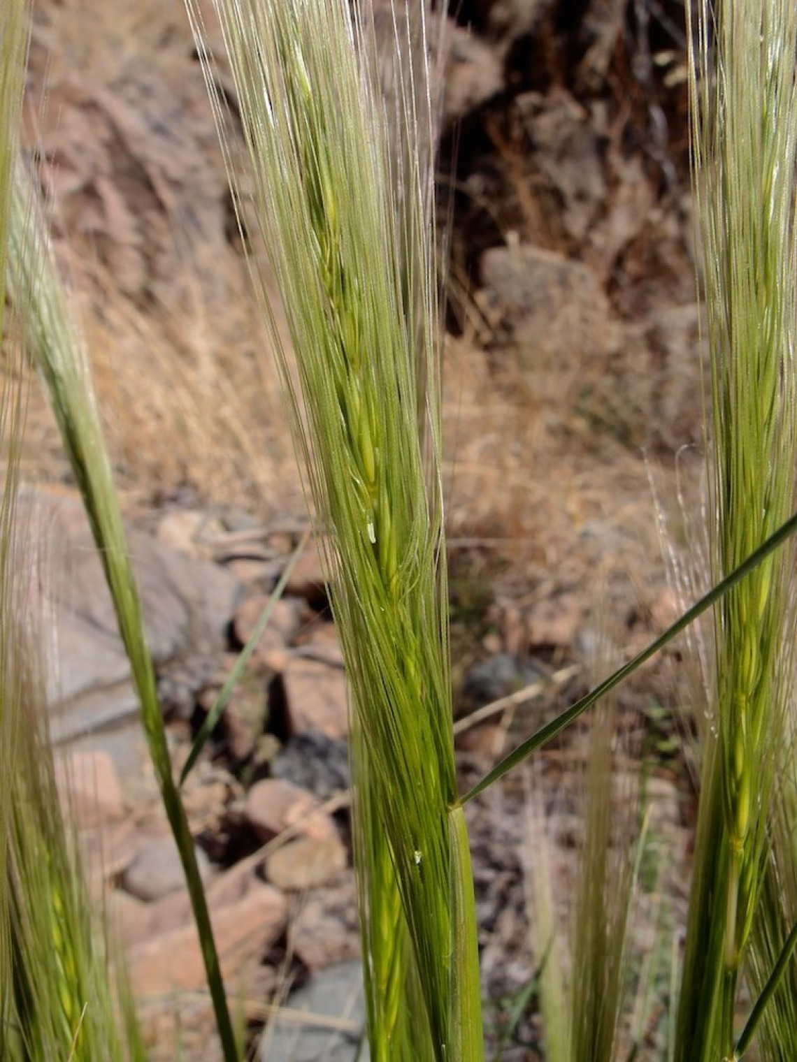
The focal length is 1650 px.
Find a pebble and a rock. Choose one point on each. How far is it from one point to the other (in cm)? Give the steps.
Pebble: pixel (159, 870), depth ≈ 115.3 cm
Rock: pixel (92, 621), depth ≈ 133.2 cm
Difference across the image ≈ 18.2 cm
Depth difference = 133.2 − 115.3 = 17.9 cm
Distance = √(difference across the image² + depth difference²) = √(18.2² + 17.9²) = 25.5 cm
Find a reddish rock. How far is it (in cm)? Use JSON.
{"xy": [230, 935], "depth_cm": 108.4}
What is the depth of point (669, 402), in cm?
173.5
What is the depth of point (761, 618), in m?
0.585
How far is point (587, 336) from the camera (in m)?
1.788
